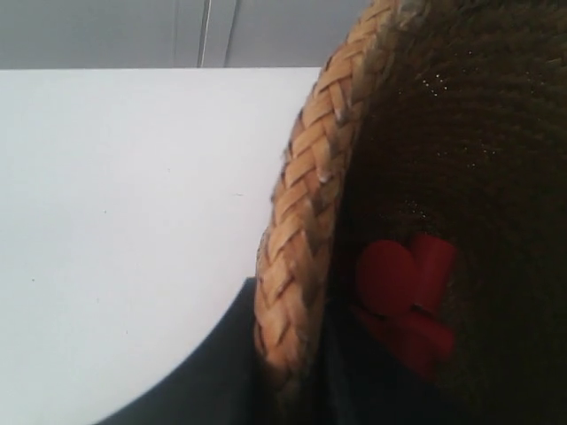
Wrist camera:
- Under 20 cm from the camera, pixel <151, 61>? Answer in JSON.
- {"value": false}
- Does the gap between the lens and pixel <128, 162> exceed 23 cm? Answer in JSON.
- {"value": true}
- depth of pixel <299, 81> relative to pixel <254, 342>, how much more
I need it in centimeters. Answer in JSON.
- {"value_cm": 41.3}
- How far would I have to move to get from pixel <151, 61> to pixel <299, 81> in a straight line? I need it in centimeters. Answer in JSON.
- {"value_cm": 15.7}
